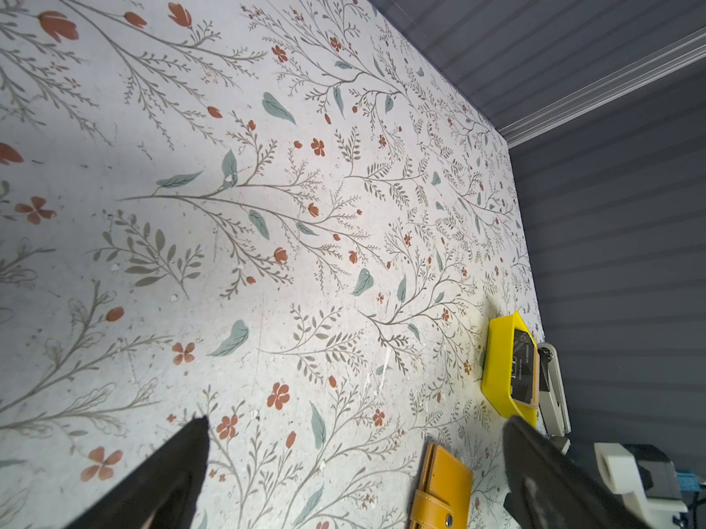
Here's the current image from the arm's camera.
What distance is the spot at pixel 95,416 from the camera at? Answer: 141 mm
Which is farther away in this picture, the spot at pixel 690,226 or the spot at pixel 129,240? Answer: The spot at pixel 690,226
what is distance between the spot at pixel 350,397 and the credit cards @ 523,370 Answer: 290 mm
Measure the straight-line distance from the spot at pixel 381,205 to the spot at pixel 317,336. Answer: 158 mm
